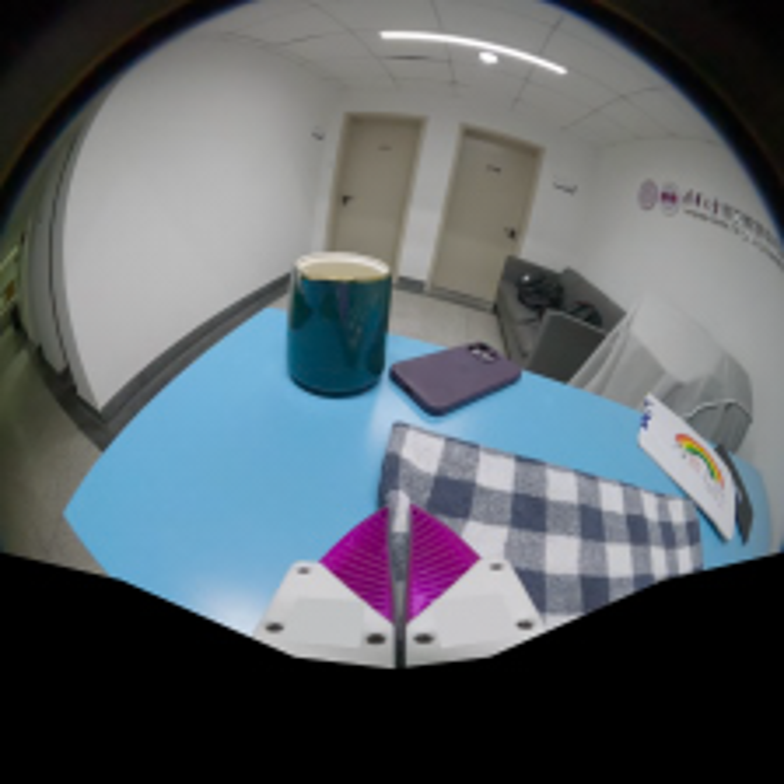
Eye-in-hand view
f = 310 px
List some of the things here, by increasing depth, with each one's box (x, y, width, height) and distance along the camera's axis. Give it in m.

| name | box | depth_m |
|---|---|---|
| checkered cloth | [378, 424, 326, 202] | 0.178 |
| teal ceramic mug | [287, 252, 105, 144] | 0.254 |
| purple smartphone | [388, 343, 134, 73] | 0.326 |
| gray sofa | [497, 256, 129, 126] | 1.566 |
| black bag | [567, 301, 35, 28] | 1.947 |
| black bag | [518, 273, 46, 42] | 2.415 |
| beige door | [430, 130, 109, 174] | 2.784 |
| beige door | [329, 119, 91, 151] | 3.033 |

